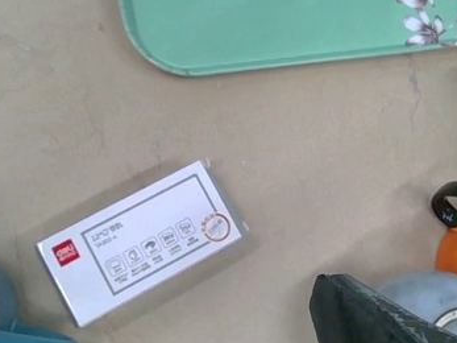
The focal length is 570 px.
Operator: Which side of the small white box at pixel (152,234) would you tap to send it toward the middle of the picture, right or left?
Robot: Left.
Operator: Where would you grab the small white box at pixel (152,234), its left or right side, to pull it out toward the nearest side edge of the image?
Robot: Left.
